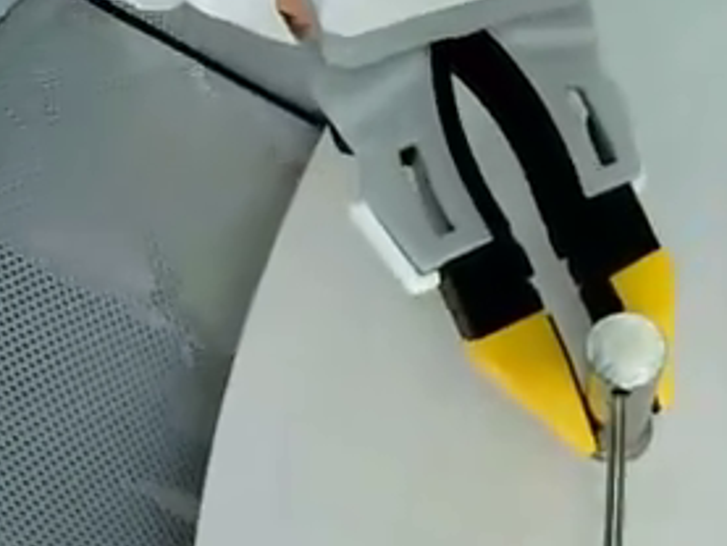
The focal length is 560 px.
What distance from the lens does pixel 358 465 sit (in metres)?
0.187

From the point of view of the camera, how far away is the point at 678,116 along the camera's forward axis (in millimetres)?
226

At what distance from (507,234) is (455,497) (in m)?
0.088

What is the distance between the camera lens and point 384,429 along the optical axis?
0.191 meters

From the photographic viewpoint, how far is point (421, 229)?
14.1cm

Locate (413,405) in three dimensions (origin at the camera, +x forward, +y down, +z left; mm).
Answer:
(192, 46, -16)

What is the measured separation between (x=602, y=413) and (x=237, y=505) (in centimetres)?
13.9

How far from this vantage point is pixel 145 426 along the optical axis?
0.255 metres

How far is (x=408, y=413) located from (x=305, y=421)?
41 millimetres

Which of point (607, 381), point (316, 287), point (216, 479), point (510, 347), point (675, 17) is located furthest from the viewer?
point (675, 17)

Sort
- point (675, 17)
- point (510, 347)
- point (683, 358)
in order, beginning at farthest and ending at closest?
point (675, 17)
point (683, 358)
point (510, 347)

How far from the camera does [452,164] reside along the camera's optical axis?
142mm

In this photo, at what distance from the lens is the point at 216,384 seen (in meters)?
0.287

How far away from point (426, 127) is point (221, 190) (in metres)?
0.170

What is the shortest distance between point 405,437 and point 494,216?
3.40 inches

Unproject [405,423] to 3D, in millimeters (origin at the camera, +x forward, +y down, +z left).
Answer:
(189, 52, -13)

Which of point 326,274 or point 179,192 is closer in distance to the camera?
point 326,274

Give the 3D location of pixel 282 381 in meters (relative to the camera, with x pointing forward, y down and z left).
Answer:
(0.218, 0.041, 0.034)

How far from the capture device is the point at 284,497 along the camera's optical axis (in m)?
0.191

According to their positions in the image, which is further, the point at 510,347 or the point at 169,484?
the point at 169,484

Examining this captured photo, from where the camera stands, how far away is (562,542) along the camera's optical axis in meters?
0.148

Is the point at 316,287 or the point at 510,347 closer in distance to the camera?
the point at 510,347

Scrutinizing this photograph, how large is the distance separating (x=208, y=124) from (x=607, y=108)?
203 mm
